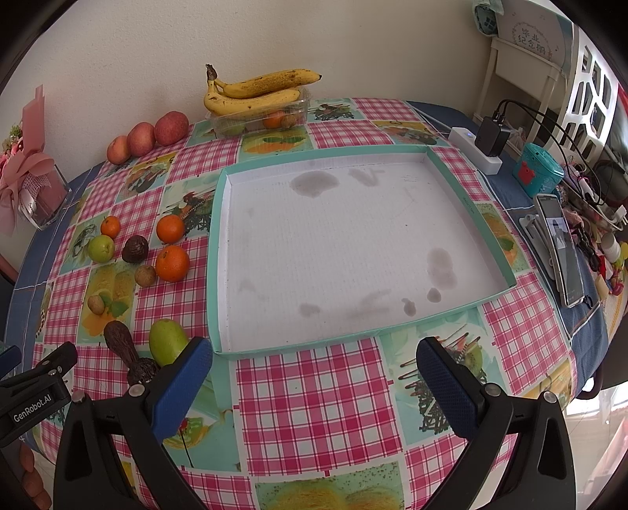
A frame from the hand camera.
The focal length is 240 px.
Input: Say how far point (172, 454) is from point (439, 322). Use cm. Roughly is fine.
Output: 28
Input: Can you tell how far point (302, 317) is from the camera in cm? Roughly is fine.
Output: 21
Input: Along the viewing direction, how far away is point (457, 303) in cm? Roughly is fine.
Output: 21
